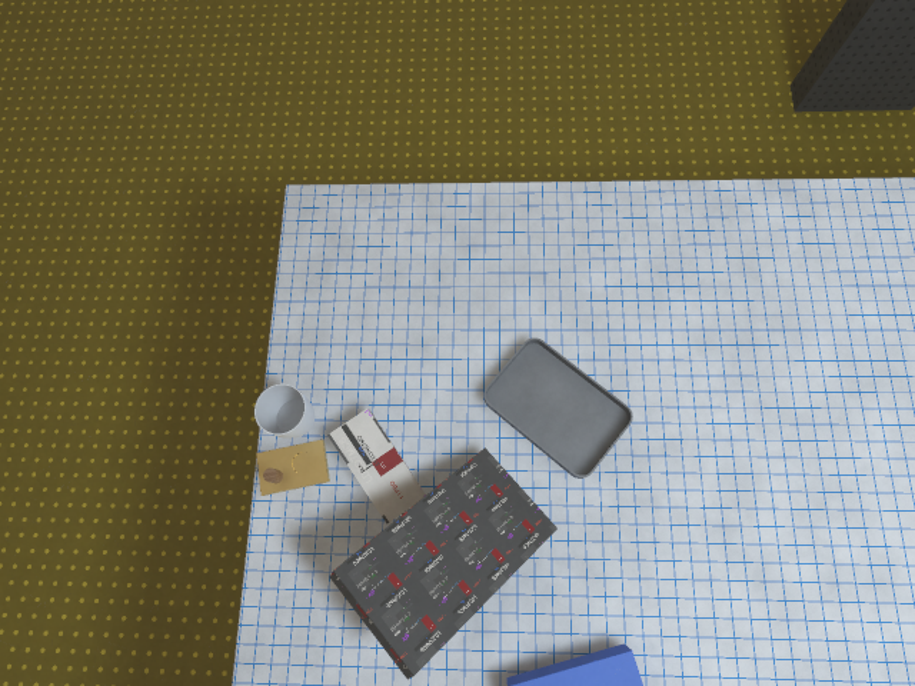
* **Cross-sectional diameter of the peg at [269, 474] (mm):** 18
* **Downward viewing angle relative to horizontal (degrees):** 73
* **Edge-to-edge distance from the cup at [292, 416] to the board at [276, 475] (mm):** 9
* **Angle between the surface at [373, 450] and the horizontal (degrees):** 15
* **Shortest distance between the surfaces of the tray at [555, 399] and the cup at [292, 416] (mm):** 225
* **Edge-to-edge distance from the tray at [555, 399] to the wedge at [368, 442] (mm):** 132
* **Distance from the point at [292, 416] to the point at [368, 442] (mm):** 116
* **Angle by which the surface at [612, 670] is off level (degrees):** 0
